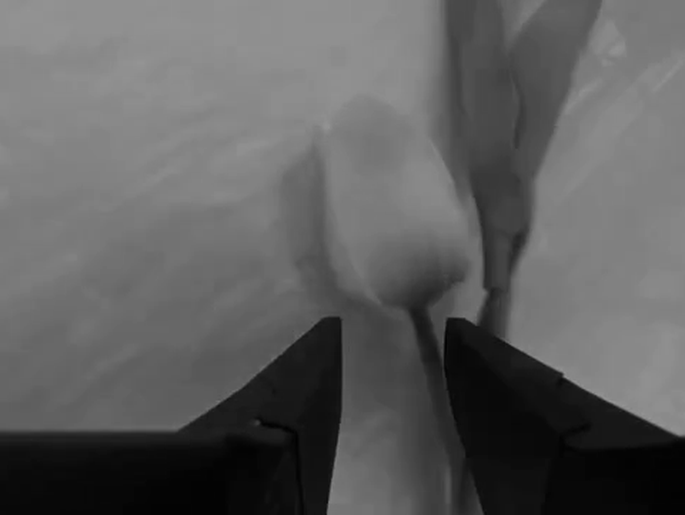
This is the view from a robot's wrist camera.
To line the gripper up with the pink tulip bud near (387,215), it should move 0 inches to the left and 1 inch up.
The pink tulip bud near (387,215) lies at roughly 4 inches from the camera.
